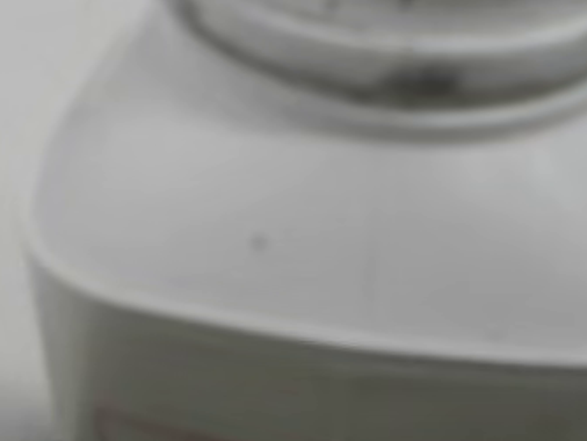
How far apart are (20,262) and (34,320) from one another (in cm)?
2.0

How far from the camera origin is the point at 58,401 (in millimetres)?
171

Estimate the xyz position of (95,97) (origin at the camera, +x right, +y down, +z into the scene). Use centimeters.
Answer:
(-5.9, -3.7, 26.0)

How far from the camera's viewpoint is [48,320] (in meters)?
0.188

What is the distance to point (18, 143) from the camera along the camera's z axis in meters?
0.242

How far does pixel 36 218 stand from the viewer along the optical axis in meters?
0.216

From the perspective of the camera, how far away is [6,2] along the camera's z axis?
311 mm

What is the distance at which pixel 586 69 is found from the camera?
299 mm

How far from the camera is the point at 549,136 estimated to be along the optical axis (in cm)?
26.3

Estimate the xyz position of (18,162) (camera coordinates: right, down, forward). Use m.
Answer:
(-0.074, -0.016, 0.235)

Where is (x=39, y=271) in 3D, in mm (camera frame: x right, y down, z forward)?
(-58, 12, 199)

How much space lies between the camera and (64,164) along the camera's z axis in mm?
233

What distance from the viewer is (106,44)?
292 mm
